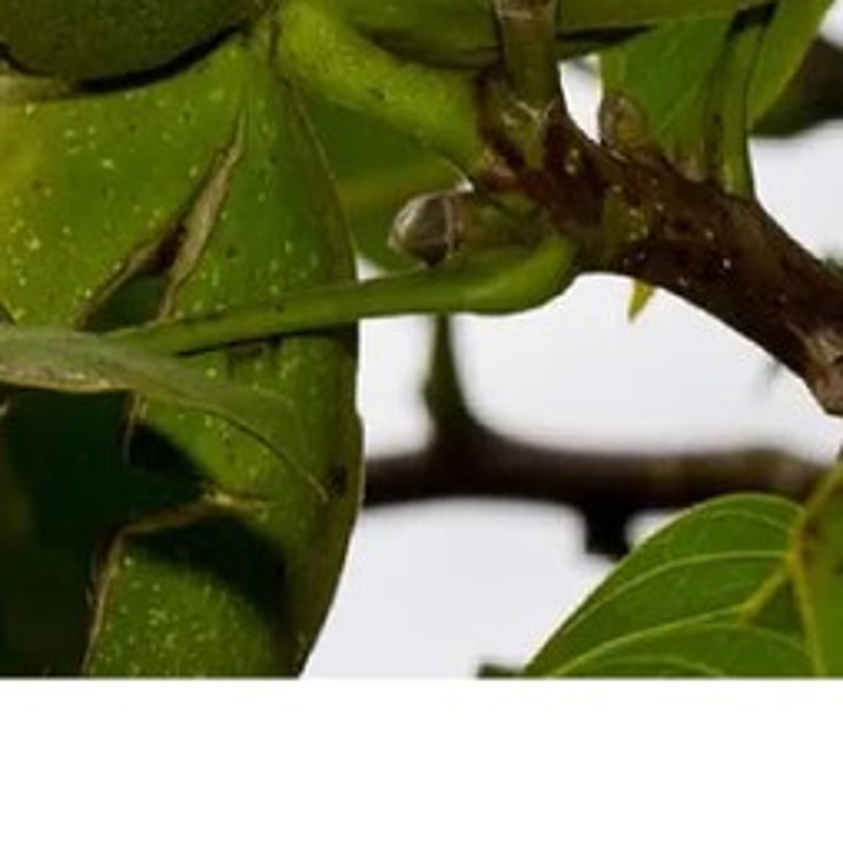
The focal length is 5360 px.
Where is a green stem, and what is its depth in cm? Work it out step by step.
Pixel: (380, 300)
Opposite edges: (114, 340), (575, 267)
Size in pixels = sqrt((575 - 114)^2 + (340 - 267)^2) = 467 px
Real size: about 4.0 cm
Depth = focal length * real size / size in pixels = 5360 * 4.0 / 467 = 45.9 cm
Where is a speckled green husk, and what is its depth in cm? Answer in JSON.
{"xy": [71, 260], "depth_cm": 47.8}
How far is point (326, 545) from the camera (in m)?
0.483
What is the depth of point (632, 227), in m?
0.471
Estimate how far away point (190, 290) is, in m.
0.480
